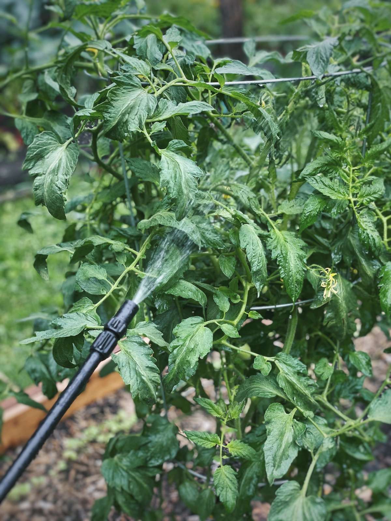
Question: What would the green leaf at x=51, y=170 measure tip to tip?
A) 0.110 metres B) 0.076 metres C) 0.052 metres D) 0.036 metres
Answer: A

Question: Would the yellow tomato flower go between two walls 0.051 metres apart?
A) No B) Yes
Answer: B

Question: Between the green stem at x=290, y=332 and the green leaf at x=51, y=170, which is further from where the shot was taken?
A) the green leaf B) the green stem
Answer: B

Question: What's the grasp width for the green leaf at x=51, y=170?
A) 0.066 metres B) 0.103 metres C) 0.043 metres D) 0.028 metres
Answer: A

